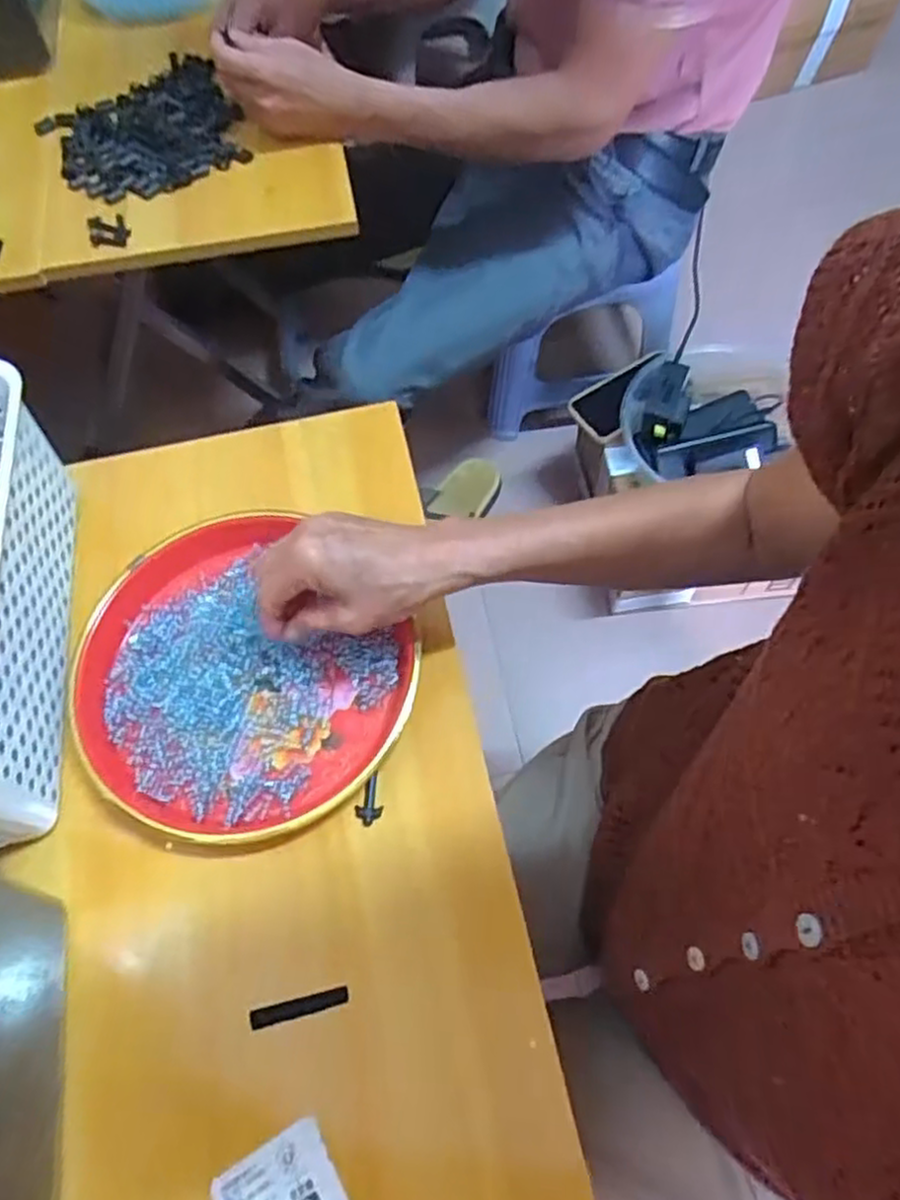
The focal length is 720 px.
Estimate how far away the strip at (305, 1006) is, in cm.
40.0
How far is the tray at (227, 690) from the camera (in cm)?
47.3
